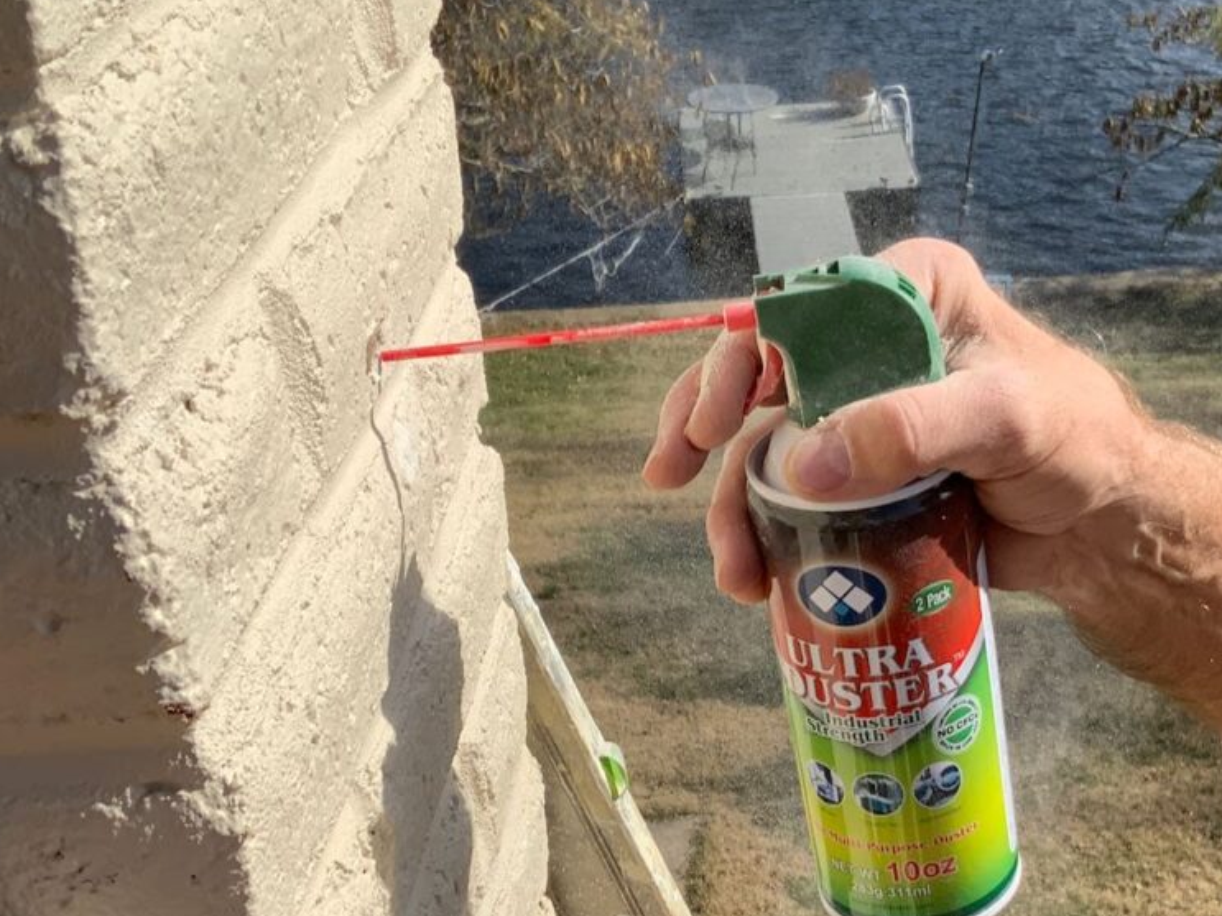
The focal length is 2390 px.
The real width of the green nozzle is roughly 2.1 inches.
